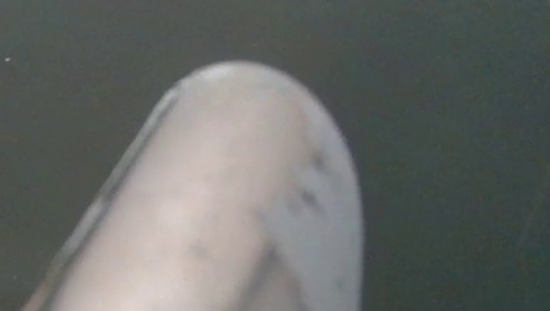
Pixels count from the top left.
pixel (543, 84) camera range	40.0 cm
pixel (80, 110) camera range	41.0 cm
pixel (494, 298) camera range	32.9 cm
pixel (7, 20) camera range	46.3 cm
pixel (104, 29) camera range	45.0 cm
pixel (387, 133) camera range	38.6 cm
